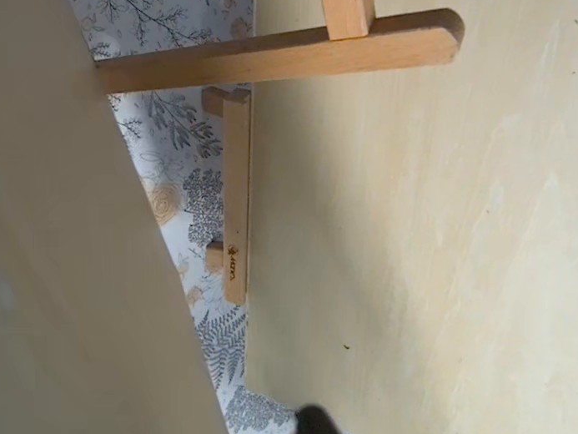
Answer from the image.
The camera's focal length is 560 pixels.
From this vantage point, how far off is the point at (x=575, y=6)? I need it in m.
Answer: Roughly 0.343 m from the viewpoint.
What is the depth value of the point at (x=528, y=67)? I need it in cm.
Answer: Roughly 36.8 cm from the viewpoint.
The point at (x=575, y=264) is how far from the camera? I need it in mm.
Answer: It's 423 mm away.
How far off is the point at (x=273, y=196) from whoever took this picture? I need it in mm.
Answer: Looks like 479 mm.
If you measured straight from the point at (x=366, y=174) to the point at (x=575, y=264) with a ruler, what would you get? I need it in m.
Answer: ~0.144 m
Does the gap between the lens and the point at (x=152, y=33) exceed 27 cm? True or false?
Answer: true
